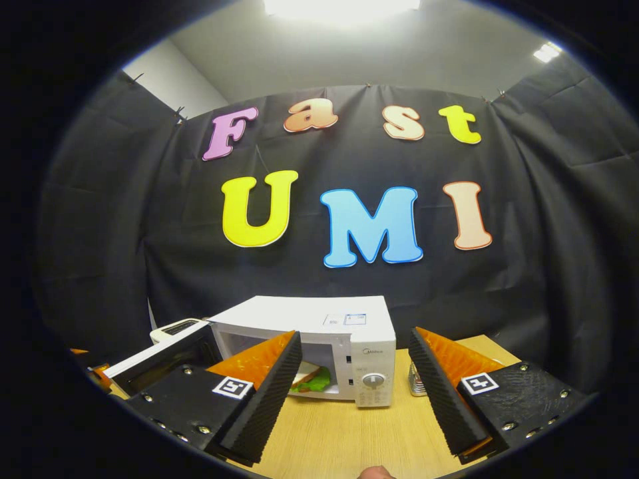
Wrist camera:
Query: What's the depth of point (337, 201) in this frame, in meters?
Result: Approx. 0.747 meters.
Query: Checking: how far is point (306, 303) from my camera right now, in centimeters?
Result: Approx. 58.7 centimeters.
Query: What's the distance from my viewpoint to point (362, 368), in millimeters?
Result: Approx. 316 millimeters.
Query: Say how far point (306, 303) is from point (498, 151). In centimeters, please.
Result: Approx. 107.7 centimeters.
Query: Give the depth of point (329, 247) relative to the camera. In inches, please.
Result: Approx. 28.7 inches.
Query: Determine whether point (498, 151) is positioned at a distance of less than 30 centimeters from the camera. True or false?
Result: False.
